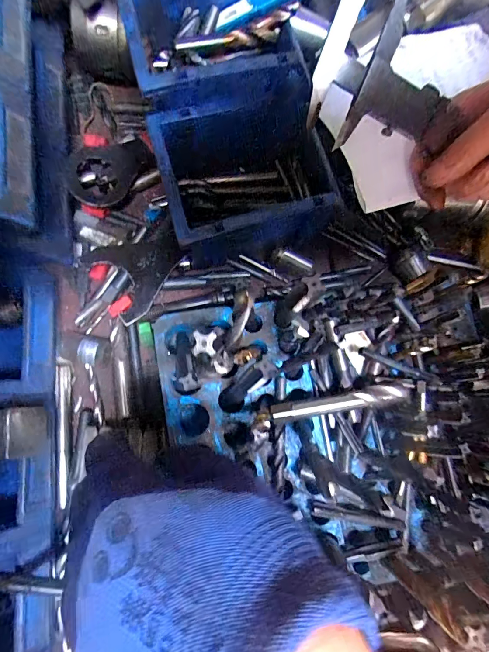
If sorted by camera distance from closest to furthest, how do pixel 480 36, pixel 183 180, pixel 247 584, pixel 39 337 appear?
pixel 247 584, pixel 39 337, pixel 183 180, pixel 480 36

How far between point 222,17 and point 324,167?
0.476ft

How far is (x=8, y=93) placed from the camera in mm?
254

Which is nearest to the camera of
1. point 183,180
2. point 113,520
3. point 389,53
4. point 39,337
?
point 113,520

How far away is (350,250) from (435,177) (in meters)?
0.102

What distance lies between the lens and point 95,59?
35.1 cm

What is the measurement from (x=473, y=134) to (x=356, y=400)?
20.7cm

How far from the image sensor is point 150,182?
1.162ft

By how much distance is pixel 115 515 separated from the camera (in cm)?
12.3

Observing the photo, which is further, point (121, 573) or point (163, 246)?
point (163, 246)

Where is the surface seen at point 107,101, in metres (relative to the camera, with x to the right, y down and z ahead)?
(-0.142, -0.230, 0.368)

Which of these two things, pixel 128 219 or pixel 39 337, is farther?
pixel 128 219

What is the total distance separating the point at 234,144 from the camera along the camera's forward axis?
1.001 ft

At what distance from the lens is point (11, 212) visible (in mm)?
234

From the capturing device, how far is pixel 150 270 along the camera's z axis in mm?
311

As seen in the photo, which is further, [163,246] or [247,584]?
[163,246]

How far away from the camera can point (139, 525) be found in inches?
4.65

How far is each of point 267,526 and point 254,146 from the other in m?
0.299

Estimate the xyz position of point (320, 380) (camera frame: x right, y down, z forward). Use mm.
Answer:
(61, 45, 280)

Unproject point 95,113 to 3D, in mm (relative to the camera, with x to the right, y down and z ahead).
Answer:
(-150, -212, 358)

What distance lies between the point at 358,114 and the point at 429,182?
75 mm

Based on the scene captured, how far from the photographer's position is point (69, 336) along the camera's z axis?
31.7cm

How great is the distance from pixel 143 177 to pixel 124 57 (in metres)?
0.120
